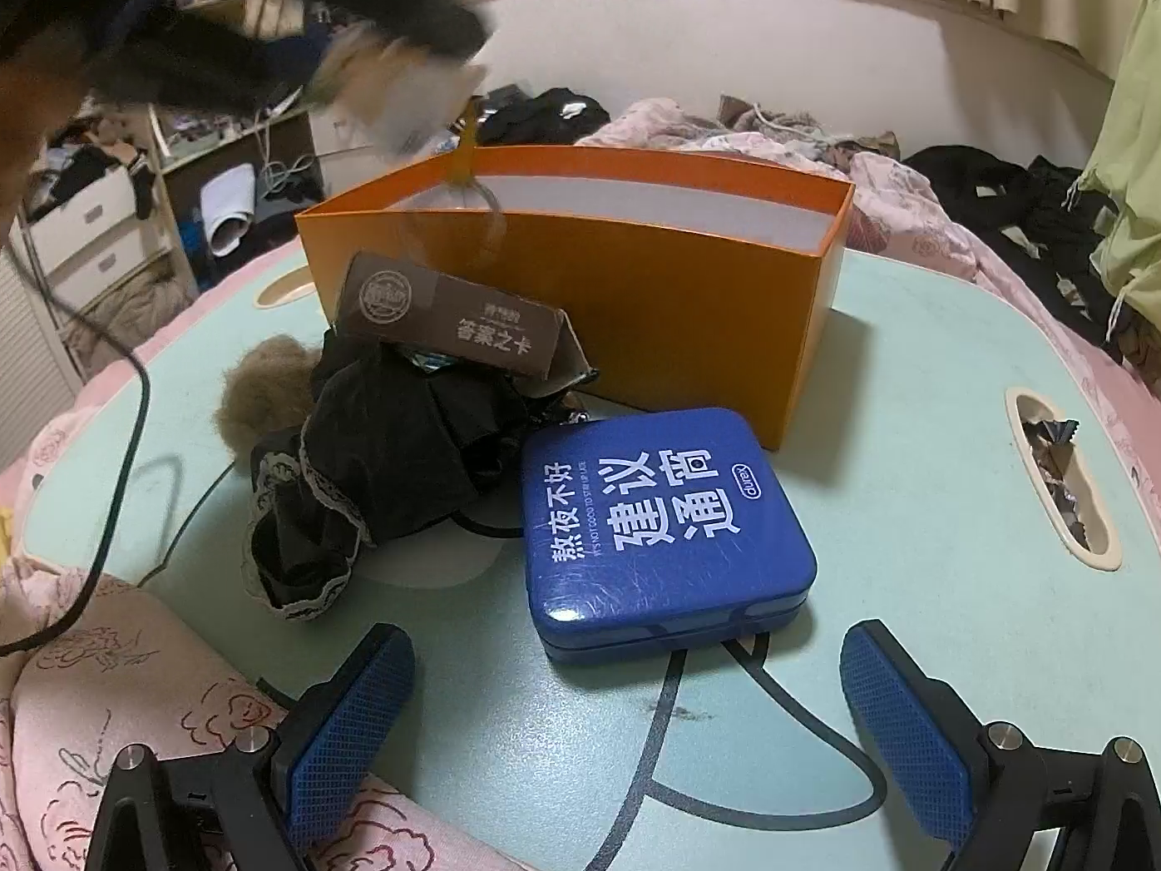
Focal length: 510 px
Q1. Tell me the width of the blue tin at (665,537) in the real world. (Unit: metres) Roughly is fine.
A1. around 0.06 m

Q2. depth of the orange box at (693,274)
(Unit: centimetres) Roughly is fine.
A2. around 13 cm

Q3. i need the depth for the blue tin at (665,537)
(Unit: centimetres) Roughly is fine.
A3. around 11 cm

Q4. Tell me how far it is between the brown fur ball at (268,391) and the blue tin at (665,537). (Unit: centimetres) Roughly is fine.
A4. around 15 cm

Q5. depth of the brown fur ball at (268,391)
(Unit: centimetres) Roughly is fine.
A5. around 15 cm

